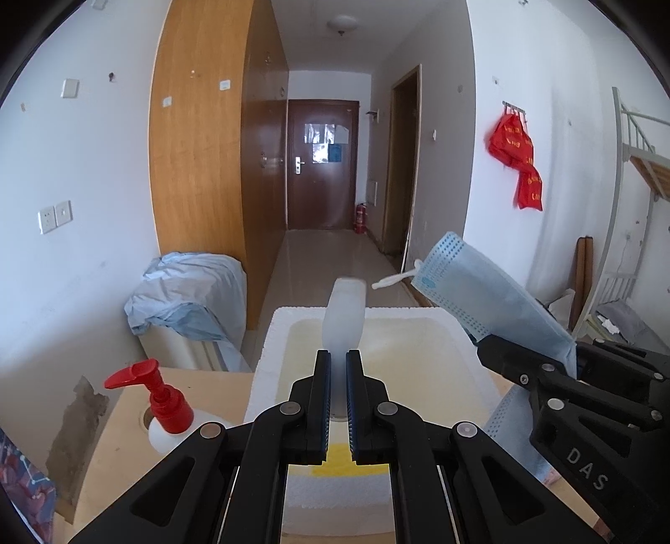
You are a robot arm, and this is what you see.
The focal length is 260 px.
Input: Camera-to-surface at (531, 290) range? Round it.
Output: 64 inches.
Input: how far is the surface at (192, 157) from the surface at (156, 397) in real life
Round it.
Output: 56 inches.
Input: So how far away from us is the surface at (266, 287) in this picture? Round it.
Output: 84 inches.
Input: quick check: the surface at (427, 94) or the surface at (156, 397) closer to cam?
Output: The surface at (156, 397).
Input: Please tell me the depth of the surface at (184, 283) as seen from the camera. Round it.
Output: 43 inches.
